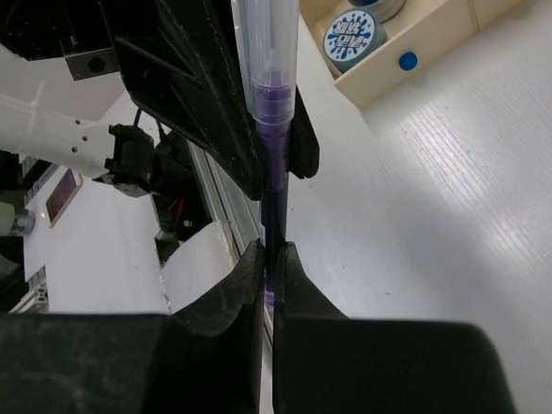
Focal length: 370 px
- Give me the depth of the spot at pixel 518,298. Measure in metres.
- About 0.317 m
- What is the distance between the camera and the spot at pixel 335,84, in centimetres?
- About 38.7 cm
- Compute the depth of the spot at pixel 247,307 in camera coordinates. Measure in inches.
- About 3.2 in
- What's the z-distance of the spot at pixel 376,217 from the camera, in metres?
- About 0.409 m
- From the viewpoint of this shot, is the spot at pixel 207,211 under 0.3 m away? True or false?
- False
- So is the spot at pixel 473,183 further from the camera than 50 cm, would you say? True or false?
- False
